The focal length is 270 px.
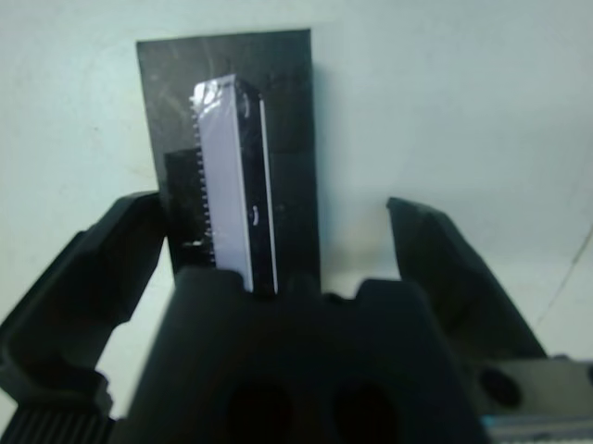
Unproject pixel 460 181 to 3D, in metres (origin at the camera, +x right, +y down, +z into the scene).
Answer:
(0.077, -0.018, 0.118)

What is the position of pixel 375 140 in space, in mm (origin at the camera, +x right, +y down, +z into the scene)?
(39, -35, 113)

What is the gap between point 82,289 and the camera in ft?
0.23

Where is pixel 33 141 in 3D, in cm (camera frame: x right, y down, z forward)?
(-10.3, -3.4, 11.1)

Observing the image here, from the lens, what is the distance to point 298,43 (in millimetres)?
83

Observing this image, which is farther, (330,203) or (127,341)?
(127,341)

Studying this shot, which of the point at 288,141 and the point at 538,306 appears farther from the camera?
the point at 538,306

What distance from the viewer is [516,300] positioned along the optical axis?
13.3 cm

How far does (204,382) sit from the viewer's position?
4.0 cm

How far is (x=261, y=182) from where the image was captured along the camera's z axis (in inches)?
3.71

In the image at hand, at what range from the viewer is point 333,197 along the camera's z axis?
0.12 meters

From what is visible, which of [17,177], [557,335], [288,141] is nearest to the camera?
[288,141]

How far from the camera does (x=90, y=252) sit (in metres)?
0.07

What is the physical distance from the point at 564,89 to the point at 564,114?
0.01m

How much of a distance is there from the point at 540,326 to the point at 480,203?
7.8cm

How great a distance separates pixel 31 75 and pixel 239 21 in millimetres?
87

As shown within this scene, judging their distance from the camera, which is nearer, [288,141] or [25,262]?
[288,141]

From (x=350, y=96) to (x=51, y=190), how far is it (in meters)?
0.13

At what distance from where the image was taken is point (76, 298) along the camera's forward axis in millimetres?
68

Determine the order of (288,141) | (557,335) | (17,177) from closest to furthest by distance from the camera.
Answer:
(288,141), (17,177), (557,335)

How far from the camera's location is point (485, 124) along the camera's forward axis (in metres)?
0.11

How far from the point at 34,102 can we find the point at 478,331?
0.568ft

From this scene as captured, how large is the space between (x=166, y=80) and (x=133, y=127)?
0.117 feet
